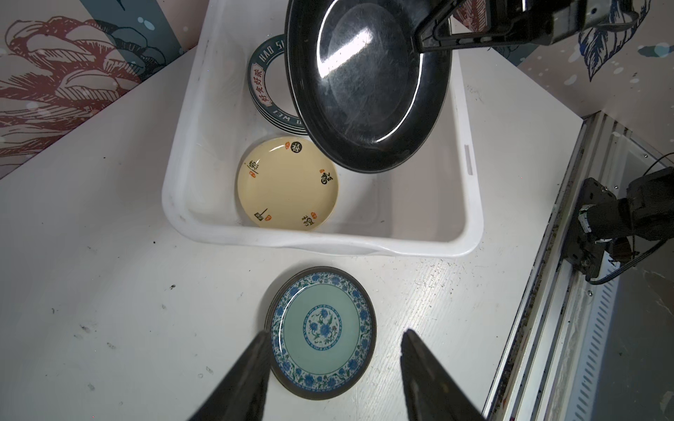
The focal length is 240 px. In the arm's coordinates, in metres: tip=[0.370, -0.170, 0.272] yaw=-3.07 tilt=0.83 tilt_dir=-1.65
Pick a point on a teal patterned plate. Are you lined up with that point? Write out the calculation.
Teal patterned plate: at (321, 322)
Spot straight below the gripper: (302, 310)
Error right in the picture ≈ 0.026 m
Error up in the picture ≈ -0.014 m
Picture right, in the arm's axes = (cos(yaw), sin(yaw)) = (cos(-3.07), sin(-3.07)) = (-0.997, -0.072)
Picture up, in the arm's axes = (-sin(yaw), cos(yaw)) = (0.072, -0.997)
Move = error right * picture right + error up * picture up = 0.026 * (-0.997, -0.072) + (-0.014) * (0.072, -0.997) = (-0.027, 0.012) m
Goal = tip + move = (0.370, -0.170) + (-0.027, 0.012) = (0.343, -0.158) m
Distance to move = sqrt((-0.027)^2 + 0.012^2) = 0.030 m
Lined up (within 0.02 m)? 0.030 >= 0.02, so no
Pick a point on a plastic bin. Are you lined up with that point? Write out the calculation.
Plastic bin: at (438, 205)
Spot straight below the gripper: (302, 310)
Error right in the picture ≈ 0.162 m
Error up in the picture ≈ 0.119 m
Picture right, in the arm's axes = (cos(yaw), sin(yaw)) = (cos(-3.07), sin(-3.07)) = (-0.997, -0.072)
Picture up, in the arm's axes = (-sin(yaw), cos(yaw)) = (0.072, -0.997)
Move = error right * picture right + error up * picture up = 0.162 * (-0.997, -0.072) + 0.119 * (0.072, -0.997) = (-0.153, -0.130) m
Goal = tip + move = (0.370, -0.170) + (-0.153, -0.130) = (0.217, -0.300) m
Distance to move = sqrt((-0.153)^2 + (-0.130)^2) = 0.201 m
Lined up (within 0.02 m)? 0.201 >= 0.02, so no
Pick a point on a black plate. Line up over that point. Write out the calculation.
Black plate: at (368, 89)
Spot straight below the gripper: (302, 310)
Error right in the picture ≈ 0.036 m
Error up in the picture ≈ 0.162 m
Picture right, in the arm's axes = (cos(yaw), sin(yaw)) = (cos(-3.07), sin(-3.07)) = (-0.997, -0.072)
Picture up, in the arm's axes = (-sin(yaw), cos(yaw)) = (0.072, -0.997)
Move = error right * picture right + error up * picture up = 0.036 * (-0.997, -0.072) + 0.162 * (0.072, -0.997) = (-0.024, -0.164) m
Goal = tip + move = (0.370, -0.170) + (-0.024, -0.164) = (0.346, -0.334) m
Distance to move = sqrt((-0.024)^2 + (-0.164)^2) = 0.166 m
Lined up before moving (within 0.02 m)? 0.166 >= 0.02, so no
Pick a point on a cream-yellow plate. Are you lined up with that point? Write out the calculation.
Cream-yellow plate: at (286, 181)
Spot straight below the gripper: (302, 310)
Error right in the picture ≈ -0.033 m
Error up in the picture ≈ 0.177 m
Picture right, in the arm's axes = (cos(yaw), sin(yaw)) = (cos(-3.07), sin(-3.07)) = (-0.997, -0.072)
Picture up, in the arm's axes = (-sin(yaw), cos(yaw)) = (0.072, -0.997)
Move = error right * picture right + error up * picture up = -0.033 * (-0.997, -0.072) + 0.177 * (0.072, -0.997) = (0.046, -0.174) m
Goal = tip + move = (0.370, -0.170) + (0.046, -0.174) = (0.416, -0.344) m
Distance to move = sqrt(0.046^2 + (-0.174)^2) = 0.180 m
Lined up (within 0.02 m)? 0.180 >= 0.02, so no
